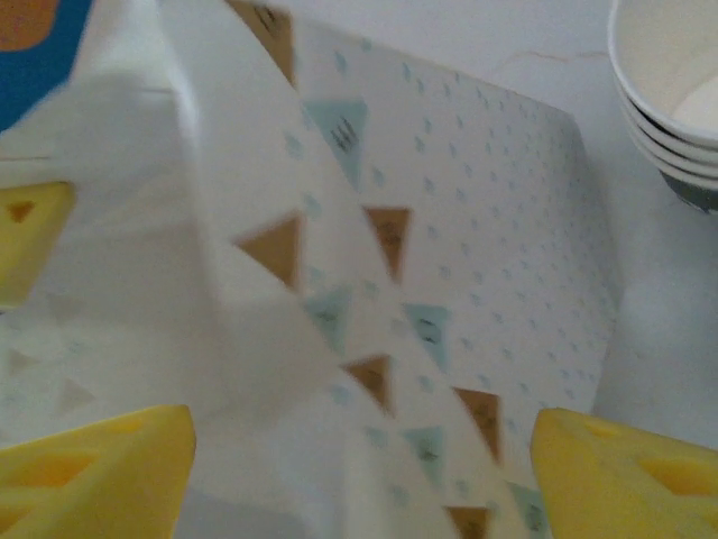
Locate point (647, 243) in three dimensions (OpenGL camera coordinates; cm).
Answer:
(17.5, 1.6, -26.3)

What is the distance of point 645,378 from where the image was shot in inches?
10.07

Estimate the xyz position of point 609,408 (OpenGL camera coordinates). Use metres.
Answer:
(0.153, -0.084, -0.265)

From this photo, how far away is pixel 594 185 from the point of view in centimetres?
27.7

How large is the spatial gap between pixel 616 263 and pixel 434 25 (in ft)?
0.82

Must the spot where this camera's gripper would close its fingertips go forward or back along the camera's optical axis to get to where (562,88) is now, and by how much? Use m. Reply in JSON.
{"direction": "forward", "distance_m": 0.211}

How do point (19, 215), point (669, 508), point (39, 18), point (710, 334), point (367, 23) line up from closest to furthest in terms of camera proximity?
point (669, 508) → point (19, 215) → point (710, 334) → point (367, 23) → point (39, 18)

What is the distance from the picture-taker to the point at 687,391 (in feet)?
0.80

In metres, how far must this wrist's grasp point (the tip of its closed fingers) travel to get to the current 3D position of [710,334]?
0.24

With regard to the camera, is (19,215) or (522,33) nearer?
(19,215)

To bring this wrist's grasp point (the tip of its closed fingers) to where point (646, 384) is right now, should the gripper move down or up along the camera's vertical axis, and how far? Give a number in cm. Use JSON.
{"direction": "down", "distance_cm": 3.4}

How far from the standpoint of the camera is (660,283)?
25.7 cm

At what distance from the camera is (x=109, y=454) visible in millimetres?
69

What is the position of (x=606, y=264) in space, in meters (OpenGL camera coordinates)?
(0.149, 0.003, -0.261)

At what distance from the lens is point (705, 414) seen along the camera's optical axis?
0.24 m

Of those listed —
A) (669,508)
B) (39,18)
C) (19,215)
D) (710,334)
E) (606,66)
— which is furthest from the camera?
(39,18)

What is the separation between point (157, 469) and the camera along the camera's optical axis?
0.259 ft

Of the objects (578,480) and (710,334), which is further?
(710,334)

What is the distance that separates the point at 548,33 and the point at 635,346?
225 millimetres

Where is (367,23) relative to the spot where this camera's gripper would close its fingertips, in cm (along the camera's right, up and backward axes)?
(0.9, 27.1, -32.9)

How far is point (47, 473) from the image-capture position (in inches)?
2.81

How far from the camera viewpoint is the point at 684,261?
0.25 metres

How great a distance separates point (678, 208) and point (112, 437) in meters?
0.30

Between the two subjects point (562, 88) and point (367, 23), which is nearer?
point (562, 88)

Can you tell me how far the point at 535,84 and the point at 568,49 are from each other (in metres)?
0.03

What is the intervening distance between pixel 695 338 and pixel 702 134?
153mm

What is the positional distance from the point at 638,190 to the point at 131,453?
0.983ft
